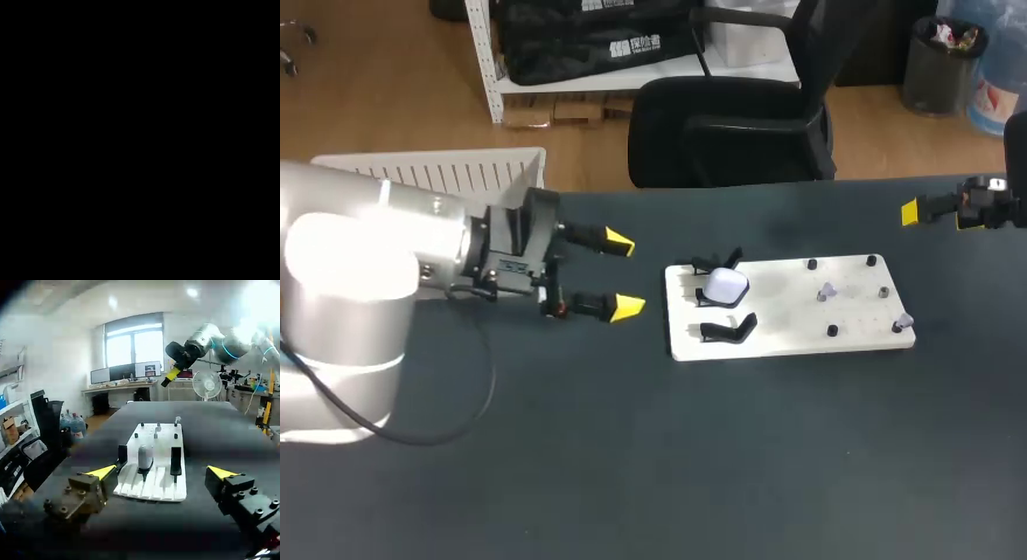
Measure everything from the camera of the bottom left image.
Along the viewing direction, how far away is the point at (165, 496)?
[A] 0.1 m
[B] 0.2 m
B
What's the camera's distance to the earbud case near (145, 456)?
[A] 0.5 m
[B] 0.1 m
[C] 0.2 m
C
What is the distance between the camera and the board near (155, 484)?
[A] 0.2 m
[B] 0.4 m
A
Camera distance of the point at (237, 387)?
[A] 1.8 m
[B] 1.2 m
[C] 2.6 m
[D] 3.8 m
B
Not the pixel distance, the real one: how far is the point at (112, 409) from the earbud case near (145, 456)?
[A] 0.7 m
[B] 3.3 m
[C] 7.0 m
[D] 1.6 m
B
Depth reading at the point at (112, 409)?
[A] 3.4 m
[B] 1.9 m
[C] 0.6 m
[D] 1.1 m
A
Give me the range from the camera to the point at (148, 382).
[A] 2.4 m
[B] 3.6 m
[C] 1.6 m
A
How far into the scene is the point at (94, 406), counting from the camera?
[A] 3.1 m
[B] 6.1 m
A
